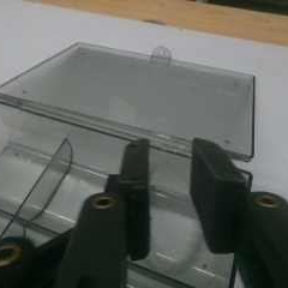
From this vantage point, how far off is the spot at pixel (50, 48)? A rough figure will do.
283 mm, roughly.
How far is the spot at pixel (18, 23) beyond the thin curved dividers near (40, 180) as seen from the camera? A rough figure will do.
by 151 mm
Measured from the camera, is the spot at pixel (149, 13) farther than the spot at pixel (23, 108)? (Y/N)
Y
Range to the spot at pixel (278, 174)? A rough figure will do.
The camera is 189 mm from the spot at pixel (278, 174).
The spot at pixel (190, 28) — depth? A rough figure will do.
Estimated at 329 mm.
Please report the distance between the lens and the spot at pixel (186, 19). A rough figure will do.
That's 338 mm.
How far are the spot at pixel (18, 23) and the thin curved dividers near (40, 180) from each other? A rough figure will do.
243 mm or so.
